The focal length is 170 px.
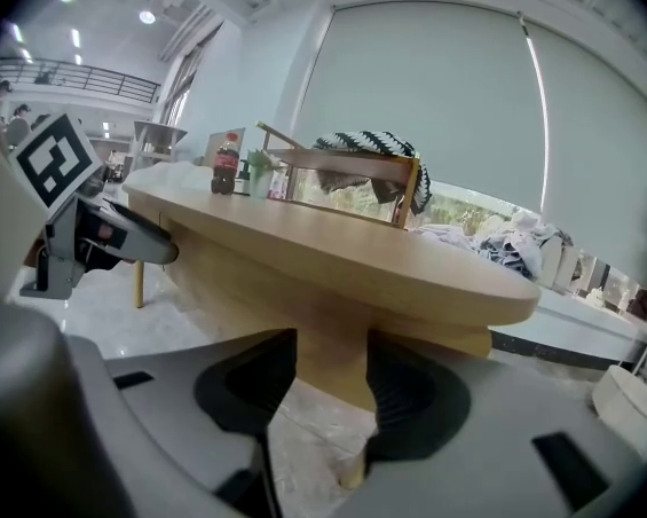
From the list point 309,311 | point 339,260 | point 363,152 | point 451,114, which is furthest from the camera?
point 451,114

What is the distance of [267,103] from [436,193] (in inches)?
55.76

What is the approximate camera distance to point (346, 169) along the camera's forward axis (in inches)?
28.91

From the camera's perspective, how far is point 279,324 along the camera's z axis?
0.381ft

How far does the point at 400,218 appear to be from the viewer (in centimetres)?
53.1

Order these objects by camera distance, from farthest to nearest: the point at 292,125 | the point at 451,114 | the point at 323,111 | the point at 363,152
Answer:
the point at 292,125, the point at 323,111, the point at 451,114, the point at 363,152

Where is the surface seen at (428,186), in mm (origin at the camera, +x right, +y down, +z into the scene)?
(384, -263, 537)

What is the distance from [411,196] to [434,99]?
33.57 inches

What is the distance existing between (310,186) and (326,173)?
0.58 meters

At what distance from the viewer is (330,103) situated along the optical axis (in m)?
0.99

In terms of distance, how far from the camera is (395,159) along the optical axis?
0.47 m

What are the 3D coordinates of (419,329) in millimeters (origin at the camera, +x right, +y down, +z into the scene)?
(53, 40, 86)

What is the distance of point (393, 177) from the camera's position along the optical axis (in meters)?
0.66

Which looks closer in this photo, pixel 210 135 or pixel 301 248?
pixel 301 248

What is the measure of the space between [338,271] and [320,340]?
0.06 metres

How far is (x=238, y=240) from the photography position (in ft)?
0.35

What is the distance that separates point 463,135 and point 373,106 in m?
0.59

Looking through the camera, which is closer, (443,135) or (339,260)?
(339,260)

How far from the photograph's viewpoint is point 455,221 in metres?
1.00

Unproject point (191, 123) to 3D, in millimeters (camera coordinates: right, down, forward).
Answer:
(-1817, -1792, 1635)

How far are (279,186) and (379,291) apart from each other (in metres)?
1.25

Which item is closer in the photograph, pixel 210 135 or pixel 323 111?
pixel 323 111

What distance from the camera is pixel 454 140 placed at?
27.55 inches
